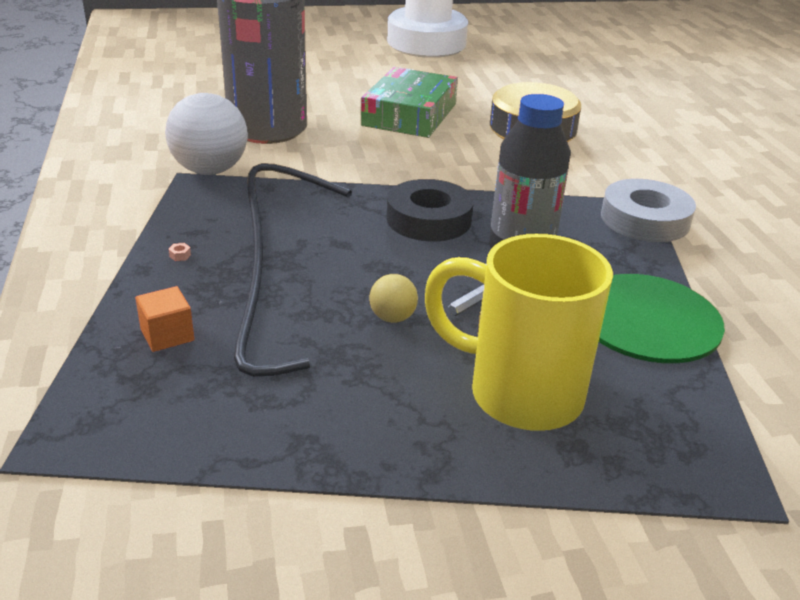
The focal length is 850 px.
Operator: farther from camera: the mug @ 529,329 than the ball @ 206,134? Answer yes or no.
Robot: no
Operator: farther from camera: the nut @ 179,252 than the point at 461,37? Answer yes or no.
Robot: no
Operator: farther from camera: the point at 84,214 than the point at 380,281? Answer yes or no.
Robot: yes
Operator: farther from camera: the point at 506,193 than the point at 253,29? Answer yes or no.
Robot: no
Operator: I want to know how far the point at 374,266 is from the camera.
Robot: 24.1 inches
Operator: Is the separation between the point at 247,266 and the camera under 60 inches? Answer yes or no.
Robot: yes
